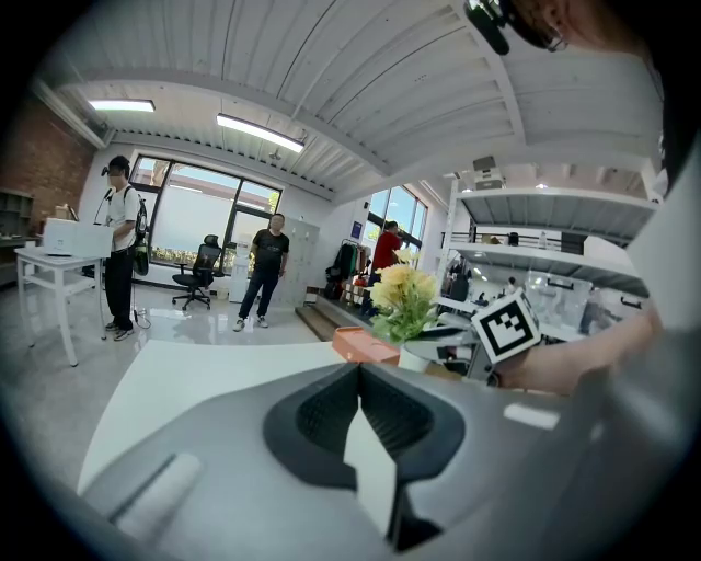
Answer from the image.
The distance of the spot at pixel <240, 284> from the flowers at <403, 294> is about 3.18 meters.
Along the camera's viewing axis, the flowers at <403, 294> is 0.27 meters out.
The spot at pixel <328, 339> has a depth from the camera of 2.09 meters.
